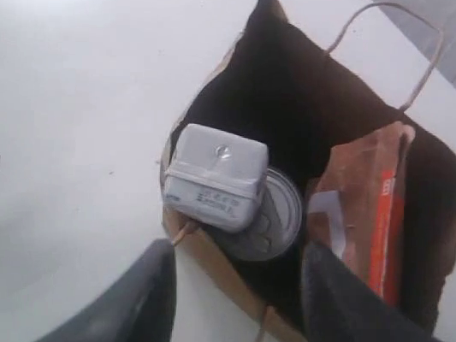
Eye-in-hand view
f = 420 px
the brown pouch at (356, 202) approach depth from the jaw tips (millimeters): 130
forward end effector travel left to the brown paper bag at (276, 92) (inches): 11.1
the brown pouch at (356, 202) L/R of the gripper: right
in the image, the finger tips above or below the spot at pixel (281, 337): above
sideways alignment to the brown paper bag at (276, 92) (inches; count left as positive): -1.5
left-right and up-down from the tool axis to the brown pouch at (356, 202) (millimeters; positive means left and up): (-74, -42)
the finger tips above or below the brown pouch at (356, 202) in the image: below
